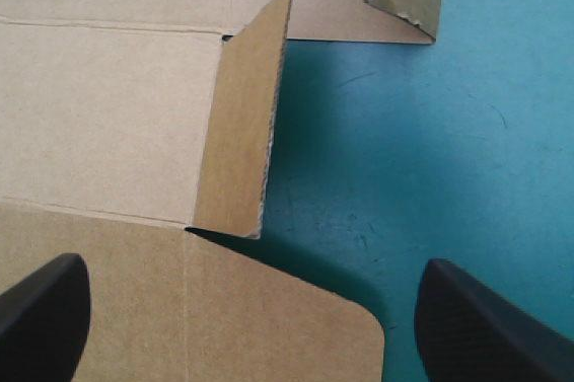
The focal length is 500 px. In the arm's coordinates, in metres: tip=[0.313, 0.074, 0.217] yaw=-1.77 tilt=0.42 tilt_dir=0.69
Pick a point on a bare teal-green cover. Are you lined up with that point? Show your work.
Bare teal-green cover: pixel (452, 142)
Going straight down, the gripper lands at: (340, 200)
Gap right in the image ~ 0.050 m
Gap up in the image ~ 0.031 m
Image right, in the arm's axes = (cos(yaw), sin(yaw)) = (cos(-1.77), sin(-1.77)) = (-0.198, -0.980)
Image up, in the arm's axes = (-sin(yaw), cos(yaw)) = (0.980, -0.198)
Move = gap right * image right + gap up * image up = 0.050 * (-0.198, -0.980) + 0.031 * (0.980, -0.198) = (0.020, -0.055) m
Goal = tip + move = (0.313, 0.074) + (0.020, -0.055) = (0.333, 0.019) m
Length of the move = sqrt(0.020**2 + (-0.055)**2) = 0.059 m
Lined up (within 0.02 m)? 0.059 >= 0.02, so no
